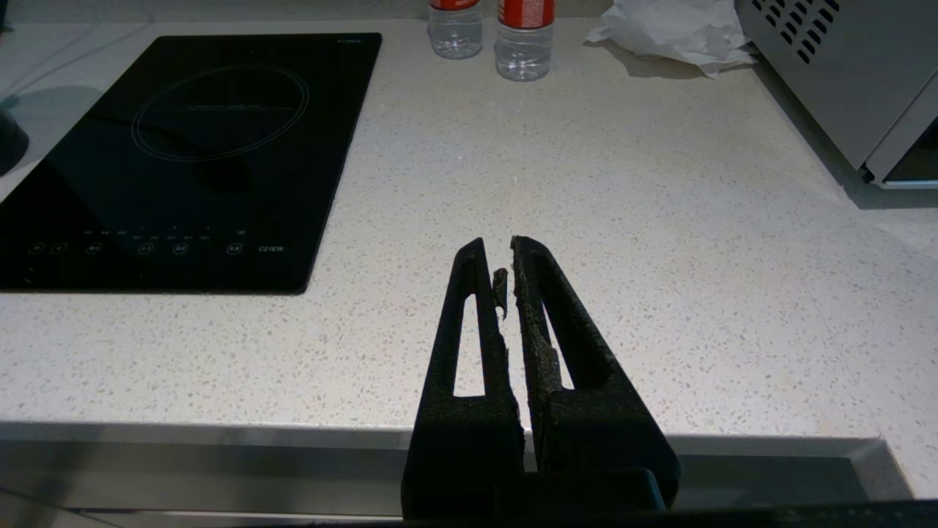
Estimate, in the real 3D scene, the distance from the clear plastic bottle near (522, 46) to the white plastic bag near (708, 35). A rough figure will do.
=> Approximately 21 cm
